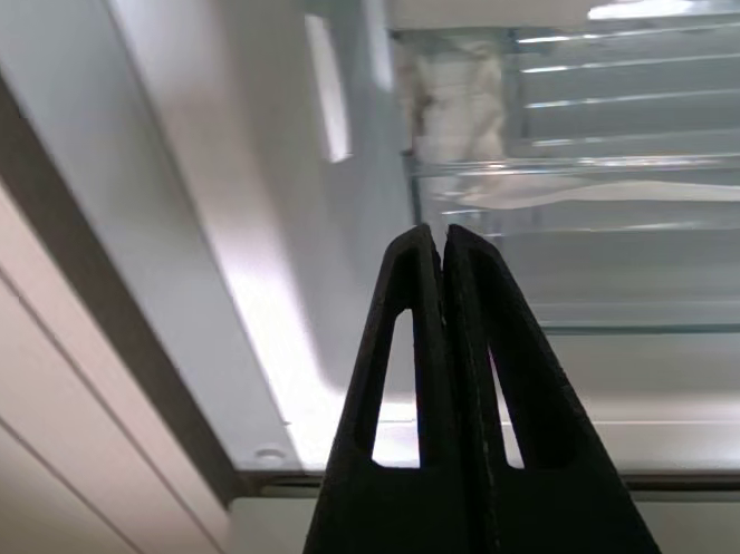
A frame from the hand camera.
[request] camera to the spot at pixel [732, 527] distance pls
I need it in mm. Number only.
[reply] 248
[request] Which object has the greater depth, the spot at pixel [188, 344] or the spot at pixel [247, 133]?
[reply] spot at pixel [188, 344]
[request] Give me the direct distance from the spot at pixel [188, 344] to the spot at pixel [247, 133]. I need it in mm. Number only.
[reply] 83
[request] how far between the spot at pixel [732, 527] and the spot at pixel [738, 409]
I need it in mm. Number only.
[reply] 48
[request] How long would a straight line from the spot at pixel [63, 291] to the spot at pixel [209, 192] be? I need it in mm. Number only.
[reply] 90
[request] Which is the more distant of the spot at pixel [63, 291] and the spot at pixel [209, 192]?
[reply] spot at pixel [63, 291]
